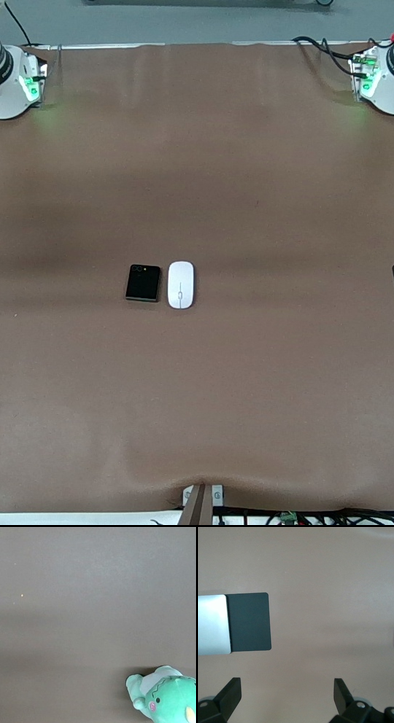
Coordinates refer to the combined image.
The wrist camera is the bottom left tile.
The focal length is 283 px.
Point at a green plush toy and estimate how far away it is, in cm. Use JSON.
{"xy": [171, 706], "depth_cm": 43.4}
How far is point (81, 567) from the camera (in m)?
0.564
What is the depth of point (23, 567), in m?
0.560
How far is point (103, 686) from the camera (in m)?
0.605
